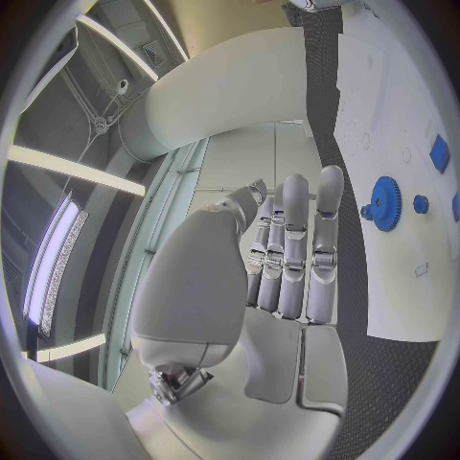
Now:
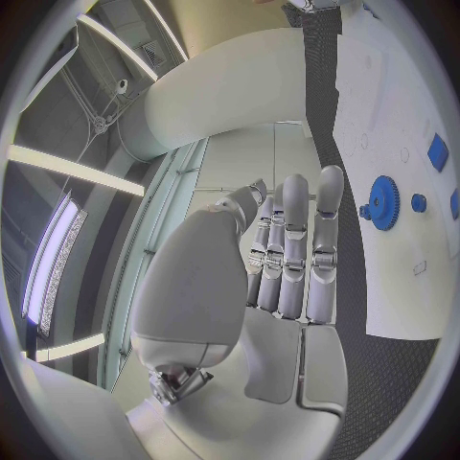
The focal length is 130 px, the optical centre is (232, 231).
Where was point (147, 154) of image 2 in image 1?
[147, 154]
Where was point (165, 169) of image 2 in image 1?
[166, 169]
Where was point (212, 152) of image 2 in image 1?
[212, 152]
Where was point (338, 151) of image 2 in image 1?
[339, 151]
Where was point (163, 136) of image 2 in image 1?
[164, 136]
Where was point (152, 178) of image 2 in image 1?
[153, 178]
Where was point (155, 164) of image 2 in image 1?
[156, 164]
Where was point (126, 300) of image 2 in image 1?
[126, 300]
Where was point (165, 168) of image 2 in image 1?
[166, 168]
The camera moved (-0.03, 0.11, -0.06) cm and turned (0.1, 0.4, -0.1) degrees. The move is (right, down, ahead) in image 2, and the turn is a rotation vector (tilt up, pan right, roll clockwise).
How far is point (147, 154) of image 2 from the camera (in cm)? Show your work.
Match in image 1: (147, 154)
Lens distortion: too large to triangulate
Depth: about 137.8 cm
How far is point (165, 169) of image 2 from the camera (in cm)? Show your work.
Match in image 1: (166, 169)
Lens distortion: too large to triangulate
Depth: about 174.0 cm
